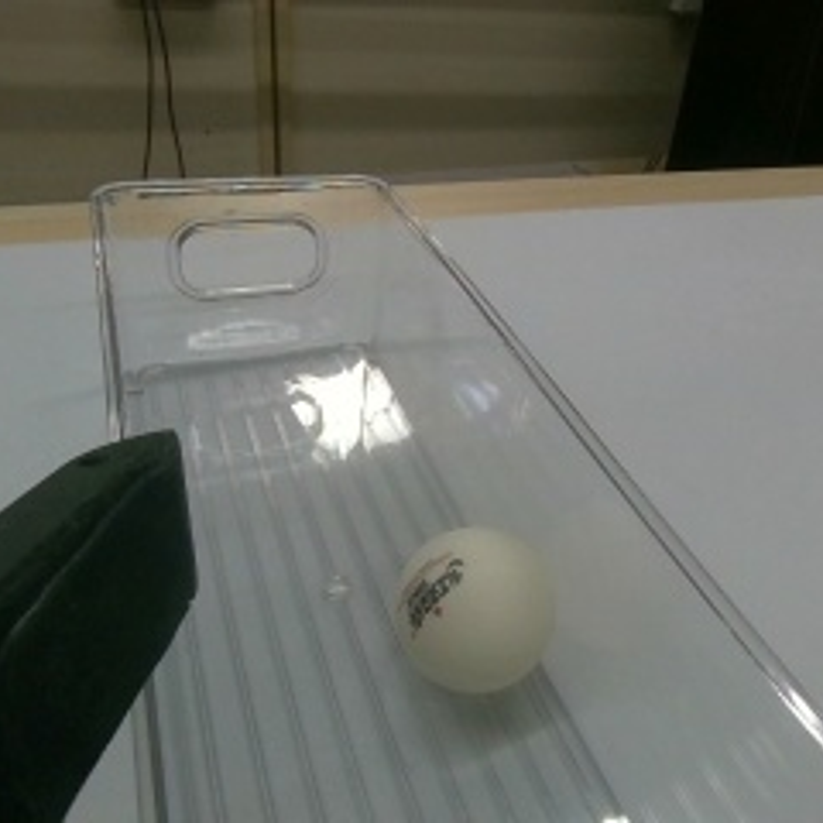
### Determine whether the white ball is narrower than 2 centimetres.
no

